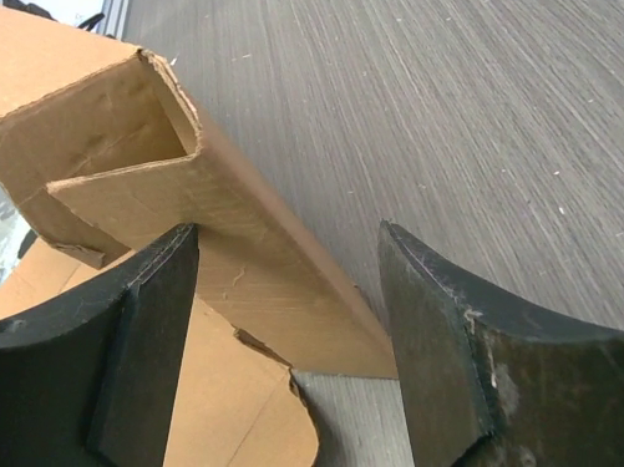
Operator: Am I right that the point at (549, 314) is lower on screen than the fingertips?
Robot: Yes.
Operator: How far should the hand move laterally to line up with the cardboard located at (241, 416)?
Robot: Close to 1.0 inches to the left.
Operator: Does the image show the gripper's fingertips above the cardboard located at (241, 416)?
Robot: Yes.
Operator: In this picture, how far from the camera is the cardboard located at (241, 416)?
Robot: Roughly 10.9 inches from the viewpoint.
